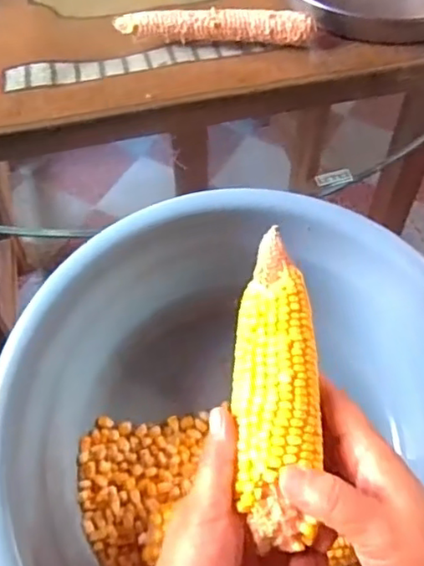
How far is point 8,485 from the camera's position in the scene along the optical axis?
37.6 cm

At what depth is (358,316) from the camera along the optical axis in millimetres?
492

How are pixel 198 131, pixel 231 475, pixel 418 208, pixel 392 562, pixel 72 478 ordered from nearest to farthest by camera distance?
pixel 392 562 → pixel 231 475 → pixel 72 478 → pixel 198 131 → pixel 418 208

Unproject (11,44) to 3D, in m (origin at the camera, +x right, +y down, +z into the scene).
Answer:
(-0.227, -0.269, 0.644)

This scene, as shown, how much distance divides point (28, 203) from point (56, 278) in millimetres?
915

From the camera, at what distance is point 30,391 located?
0.40 meters

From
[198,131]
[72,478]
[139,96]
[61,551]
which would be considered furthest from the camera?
[198,131]

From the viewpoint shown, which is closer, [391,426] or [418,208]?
[391,426]

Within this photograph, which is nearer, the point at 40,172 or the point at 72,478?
the point at 72,478

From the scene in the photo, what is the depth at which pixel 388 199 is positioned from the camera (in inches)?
32.32

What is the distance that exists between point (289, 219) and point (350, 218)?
47mm

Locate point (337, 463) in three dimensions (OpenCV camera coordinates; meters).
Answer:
(0.072, 0.102, 0.356)

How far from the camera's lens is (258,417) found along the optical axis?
33.5cm

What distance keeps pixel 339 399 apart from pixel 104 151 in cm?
111.3

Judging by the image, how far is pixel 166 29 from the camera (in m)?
0.61

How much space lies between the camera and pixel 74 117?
0.57 metres

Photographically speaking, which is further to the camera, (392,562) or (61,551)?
(61,551)

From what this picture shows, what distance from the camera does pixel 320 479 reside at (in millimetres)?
312

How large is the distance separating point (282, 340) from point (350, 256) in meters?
0.14

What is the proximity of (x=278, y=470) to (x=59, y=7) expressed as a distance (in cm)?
59.8

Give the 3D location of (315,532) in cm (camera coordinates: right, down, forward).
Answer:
(5.4, 12.8, 32.4)

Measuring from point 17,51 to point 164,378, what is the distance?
403mm

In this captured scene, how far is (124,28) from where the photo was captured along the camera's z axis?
0.61 m
